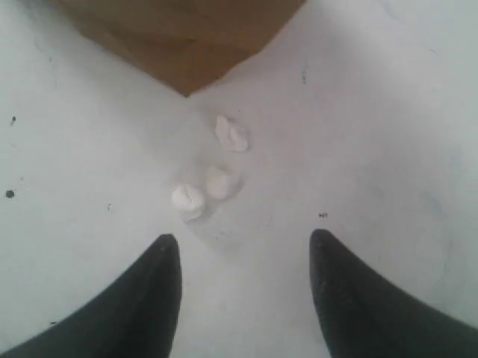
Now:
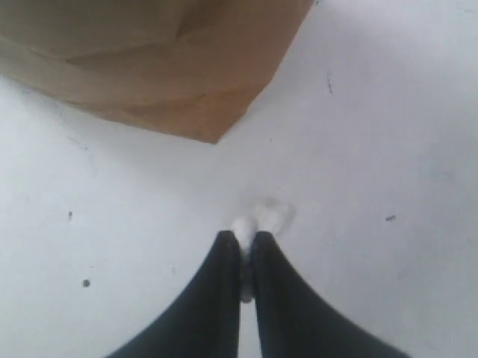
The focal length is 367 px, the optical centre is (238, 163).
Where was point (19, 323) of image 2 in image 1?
out of view
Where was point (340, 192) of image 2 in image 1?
[287, 179]
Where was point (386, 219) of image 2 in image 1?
[319, 215]
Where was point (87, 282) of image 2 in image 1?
[11, 193]
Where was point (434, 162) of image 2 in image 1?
[372, 177]
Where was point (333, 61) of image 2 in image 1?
[314, 59]
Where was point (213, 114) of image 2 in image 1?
[196, 65]
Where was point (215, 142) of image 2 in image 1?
[186, 96]
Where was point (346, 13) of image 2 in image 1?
[338, 20]
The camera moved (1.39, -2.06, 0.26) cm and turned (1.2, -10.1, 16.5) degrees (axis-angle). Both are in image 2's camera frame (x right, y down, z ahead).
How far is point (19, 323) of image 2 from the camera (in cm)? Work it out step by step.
Match in image 1: out of view, so can't triangulate
Depth ≈ 22.3 cm
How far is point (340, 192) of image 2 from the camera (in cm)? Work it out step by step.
Match in image 1: (287, 179)
Lens distortion: small
Corrected for the turn = (287, 179) rotated by (-1.2, 10.1, -16.5) degrees = (358, 163)
Shift in y = 163 − 192 = -29 px
Pixels from centre = 163 − 163 = 0 px
Depth = (focal length × move down − pixels from centre × move ahead) / shift = (367 × (-2.06) − 0 × 0.26) / (-29) = (-756.02 − 0) / (-29) = -756.02 / (-29) = 26.1 cm
